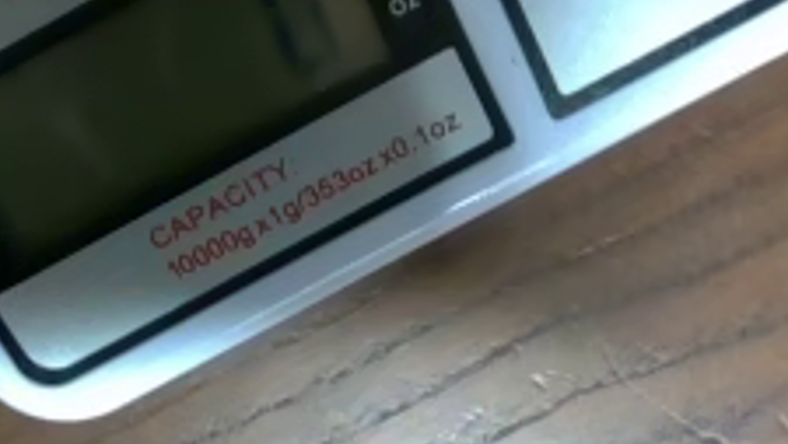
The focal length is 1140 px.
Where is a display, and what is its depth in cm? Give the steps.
Pixel: (145, 96)
Endpoints: (119, 7), (210, 169)
Span in pixels = √((210 − 119)² + (169 − 7)²) = 186 px
Real span ≈ 2.1 cm
Distance from the camera = focal length × real span / span in pixels = 1140 × 2.1 / 186 = 12.9 cm
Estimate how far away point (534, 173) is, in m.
0.14
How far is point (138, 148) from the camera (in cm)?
13.7
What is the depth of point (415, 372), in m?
0.16
